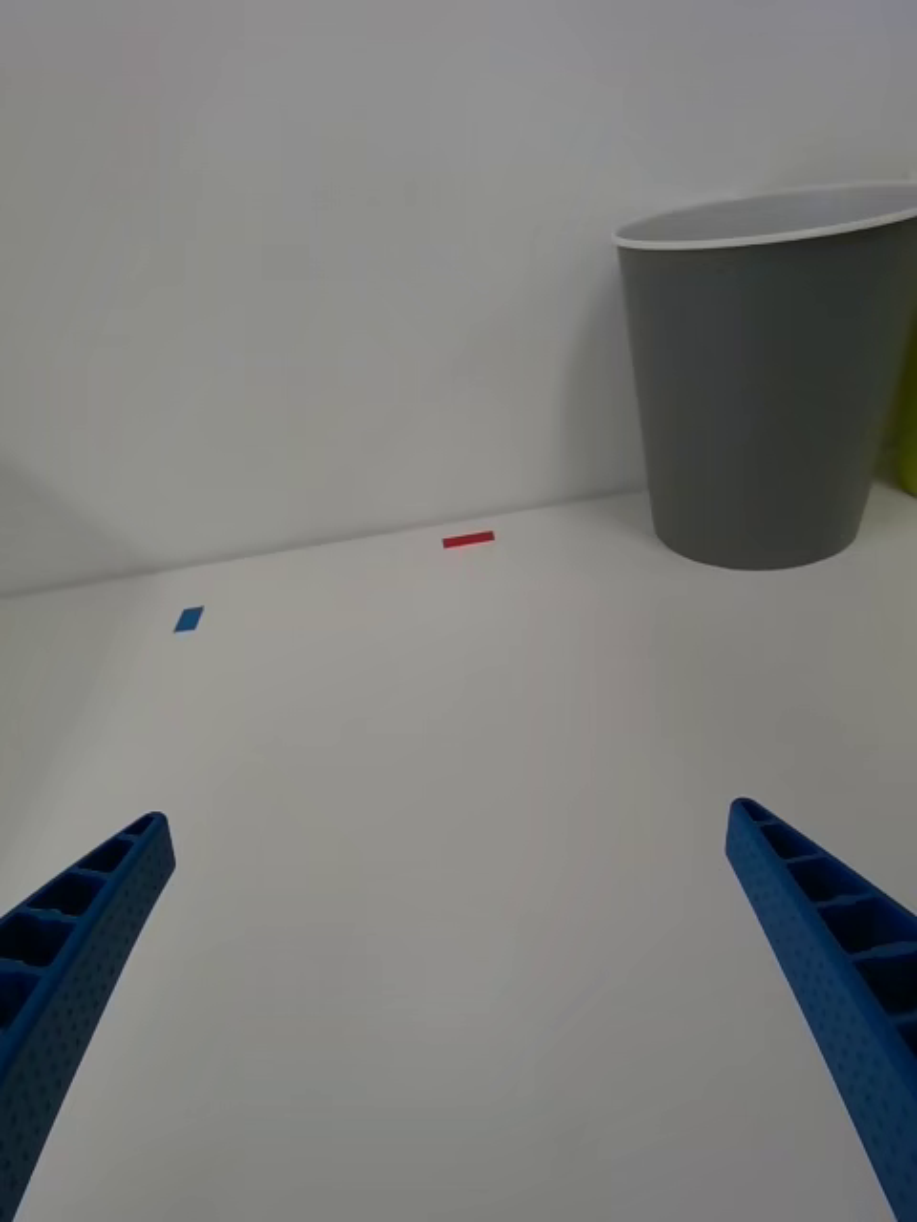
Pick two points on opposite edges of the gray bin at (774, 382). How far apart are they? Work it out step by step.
Real size ≈ 28.0 cm
Edges: (763, 195), (811, 564)
Size in the image = √((811 − 763)² + (564 − 195)²) = 372 px
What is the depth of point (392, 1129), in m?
0.265
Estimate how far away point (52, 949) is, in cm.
12.0
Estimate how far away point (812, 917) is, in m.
0.115
